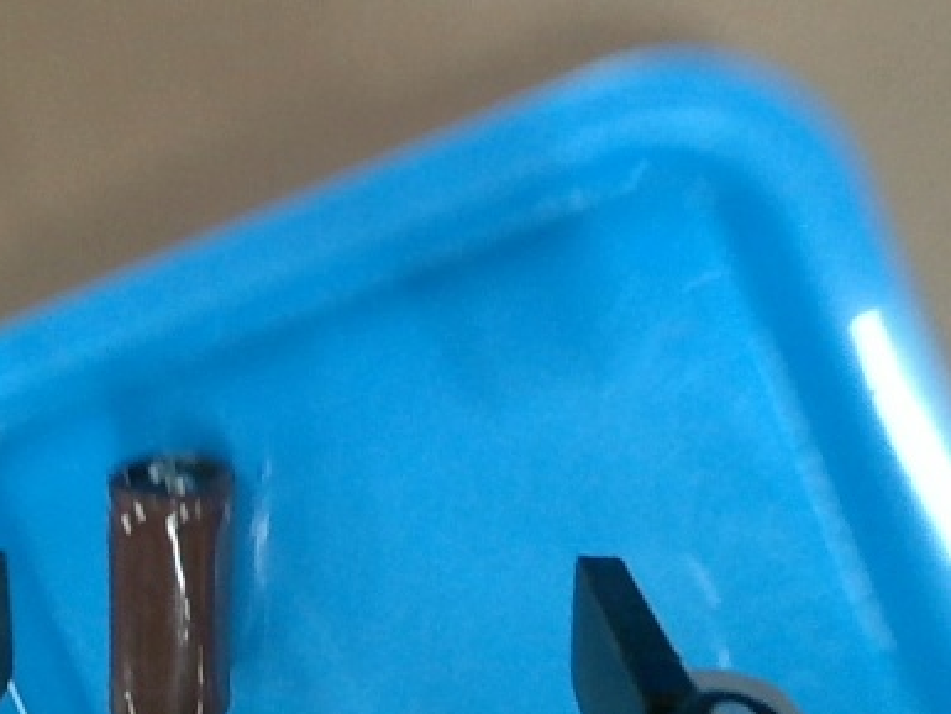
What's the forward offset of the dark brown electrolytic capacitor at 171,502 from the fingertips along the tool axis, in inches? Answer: 1.9
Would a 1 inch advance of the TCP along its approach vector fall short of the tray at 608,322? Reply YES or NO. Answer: YES
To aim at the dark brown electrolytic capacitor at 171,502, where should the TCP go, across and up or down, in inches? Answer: left 1.2 / up 0.1
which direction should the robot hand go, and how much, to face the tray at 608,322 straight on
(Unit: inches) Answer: right 2.6 / up 1.7
